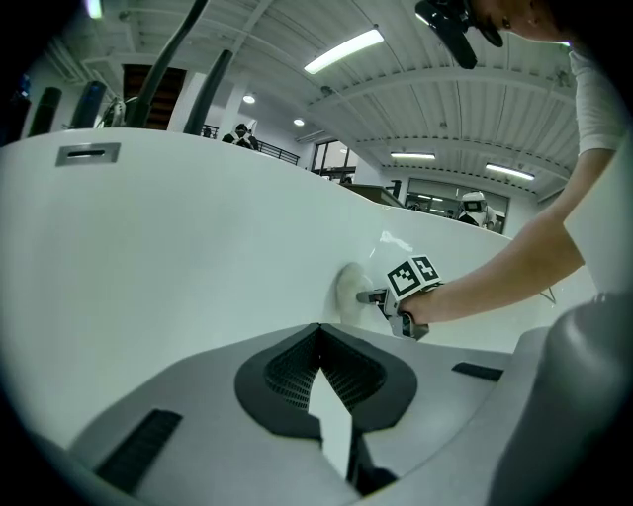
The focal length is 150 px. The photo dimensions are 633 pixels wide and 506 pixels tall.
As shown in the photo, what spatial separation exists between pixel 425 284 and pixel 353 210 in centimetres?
27.9

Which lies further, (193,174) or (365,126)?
(365,126)

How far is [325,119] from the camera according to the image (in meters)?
2.798

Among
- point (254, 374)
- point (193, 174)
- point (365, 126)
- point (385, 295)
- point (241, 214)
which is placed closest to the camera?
point (254, 374)

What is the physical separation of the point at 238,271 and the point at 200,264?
0.068 meters

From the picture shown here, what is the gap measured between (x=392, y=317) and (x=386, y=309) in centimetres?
2.2

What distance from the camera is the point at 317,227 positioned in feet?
1.168

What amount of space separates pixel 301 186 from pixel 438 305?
35.5 centimetres

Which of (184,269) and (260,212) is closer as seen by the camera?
(184,269)

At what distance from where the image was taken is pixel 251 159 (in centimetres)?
22.5

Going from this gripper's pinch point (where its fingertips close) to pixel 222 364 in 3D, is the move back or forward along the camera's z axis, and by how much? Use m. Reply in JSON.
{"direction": "back", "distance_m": 0.047}

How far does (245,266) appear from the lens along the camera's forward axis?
0.845ft

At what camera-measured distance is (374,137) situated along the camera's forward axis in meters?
3.278

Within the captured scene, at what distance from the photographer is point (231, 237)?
232mm

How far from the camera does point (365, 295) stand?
14.26 inches

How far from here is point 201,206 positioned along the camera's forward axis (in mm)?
188

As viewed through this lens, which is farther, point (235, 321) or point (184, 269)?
point (235, 321)

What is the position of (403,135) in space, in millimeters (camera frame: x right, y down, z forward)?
(2042, -2796, 2814)

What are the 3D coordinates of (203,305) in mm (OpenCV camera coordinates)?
(-199, 96, 210)

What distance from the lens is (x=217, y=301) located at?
0.227m

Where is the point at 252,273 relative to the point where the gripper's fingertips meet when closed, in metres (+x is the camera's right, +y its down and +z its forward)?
(-0.134, -0.010, 0.159)

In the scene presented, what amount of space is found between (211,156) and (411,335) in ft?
1.569

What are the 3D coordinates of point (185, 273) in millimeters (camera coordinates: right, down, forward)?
(-208, 36, 186)

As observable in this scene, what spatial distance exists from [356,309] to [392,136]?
4396 millimetres

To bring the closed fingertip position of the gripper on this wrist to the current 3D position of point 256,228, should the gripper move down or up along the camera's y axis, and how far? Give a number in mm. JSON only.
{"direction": "up", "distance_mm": 93}

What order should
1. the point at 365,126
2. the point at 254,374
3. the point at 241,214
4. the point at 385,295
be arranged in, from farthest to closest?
the point at 365,126 > the point at 385,295 > the point at 241,214 > the point at 254,374

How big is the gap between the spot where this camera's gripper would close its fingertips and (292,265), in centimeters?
22.8
